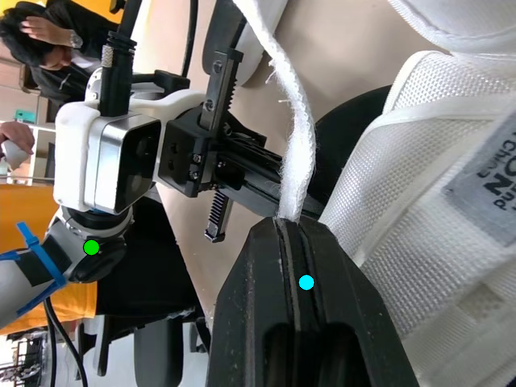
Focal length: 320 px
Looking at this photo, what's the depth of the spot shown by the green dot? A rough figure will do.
~30 cm
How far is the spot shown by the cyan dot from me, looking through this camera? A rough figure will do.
~6 cm
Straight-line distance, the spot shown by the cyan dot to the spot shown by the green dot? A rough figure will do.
~29 cm
